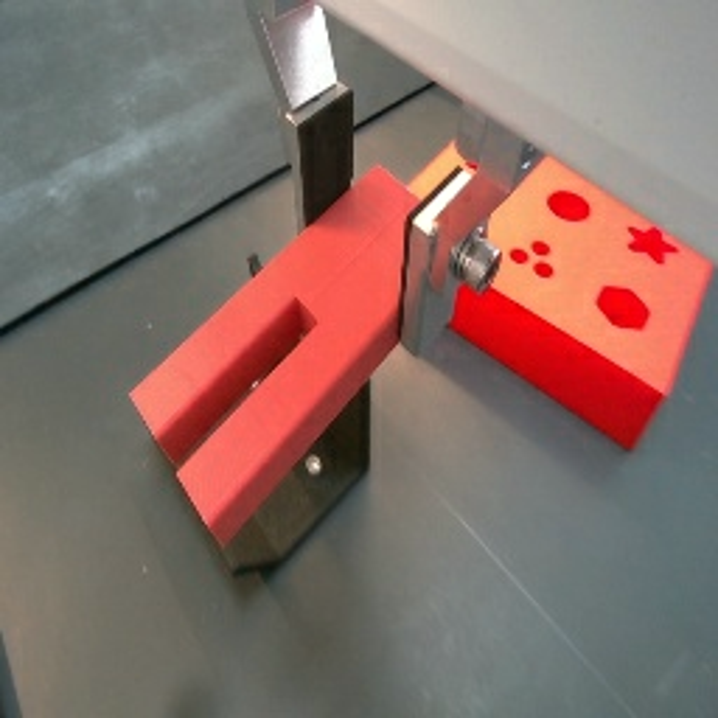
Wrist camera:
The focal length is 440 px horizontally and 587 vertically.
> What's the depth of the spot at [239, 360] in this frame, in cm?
13.5 cm
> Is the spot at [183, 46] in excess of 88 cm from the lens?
no
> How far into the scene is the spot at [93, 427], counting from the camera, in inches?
13.0 in
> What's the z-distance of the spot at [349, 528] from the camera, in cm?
28.5 cm
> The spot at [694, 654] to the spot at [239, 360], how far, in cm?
27.8 cm
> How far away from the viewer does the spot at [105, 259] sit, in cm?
41.5 cm
